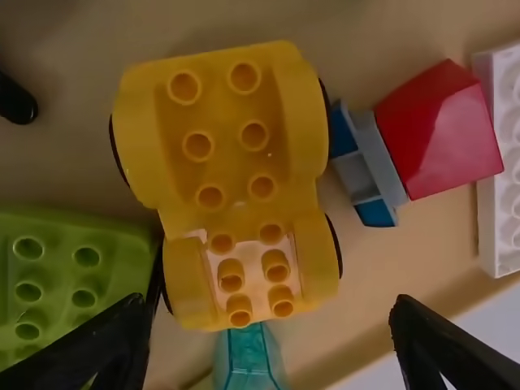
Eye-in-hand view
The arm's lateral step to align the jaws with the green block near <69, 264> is 64 millimeters to the left.
